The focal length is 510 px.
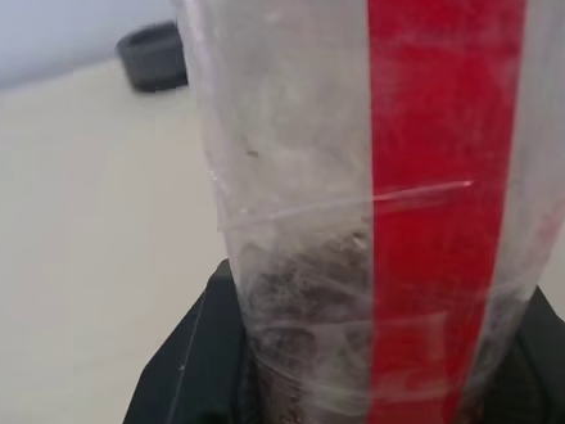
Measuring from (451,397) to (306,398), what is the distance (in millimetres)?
18

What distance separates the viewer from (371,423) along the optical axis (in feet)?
0.20

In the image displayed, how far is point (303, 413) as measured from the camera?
64 mm

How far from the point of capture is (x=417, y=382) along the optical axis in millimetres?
60

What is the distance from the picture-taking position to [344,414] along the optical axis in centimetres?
6.2

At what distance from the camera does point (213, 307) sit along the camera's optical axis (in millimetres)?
69

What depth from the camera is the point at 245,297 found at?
0.07 metres

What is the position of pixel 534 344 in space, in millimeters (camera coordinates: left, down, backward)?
(-32, 17, -61)

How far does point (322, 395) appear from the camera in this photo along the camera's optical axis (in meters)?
0.06

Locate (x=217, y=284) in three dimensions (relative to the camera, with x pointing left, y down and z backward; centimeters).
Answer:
(0.9, 1.0, -7.2)

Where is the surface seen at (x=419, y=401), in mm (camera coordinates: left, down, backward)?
(-17, 23, -61)

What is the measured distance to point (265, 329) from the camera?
6.4 centimetres

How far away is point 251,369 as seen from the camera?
6.4 centimetres
